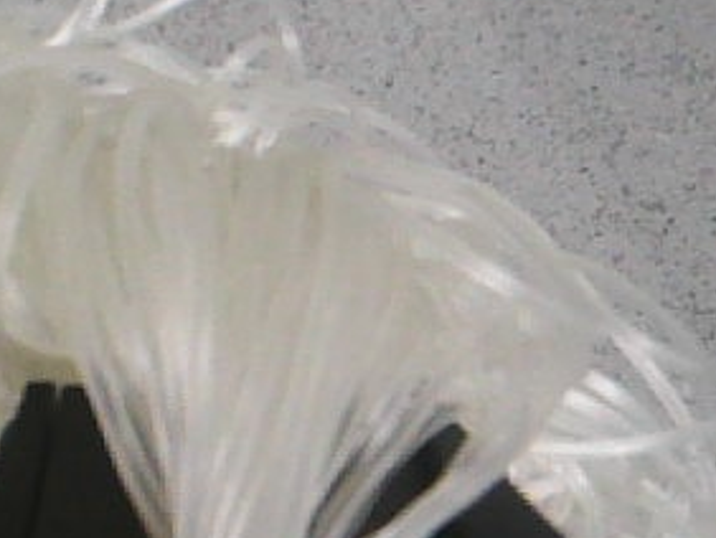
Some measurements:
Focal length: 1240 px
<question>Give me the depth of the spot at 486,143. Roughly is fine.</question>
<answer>0.33 meters</answer>
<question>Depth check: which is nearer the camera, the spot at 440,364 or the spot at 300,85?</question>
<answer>The spot at 440,364</answer>
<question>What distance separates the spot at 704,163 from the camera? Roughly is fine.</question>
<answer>0.37 meters</answer>
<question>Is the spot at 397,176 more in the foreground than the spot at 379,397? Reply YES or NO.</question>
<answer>NO</answer>
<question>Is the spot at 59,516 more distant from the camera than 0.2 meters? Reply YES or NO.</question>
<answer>NO</answer>
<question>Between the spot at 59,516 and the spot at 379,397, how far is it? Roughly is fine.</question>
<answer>0.03 meters</answer>
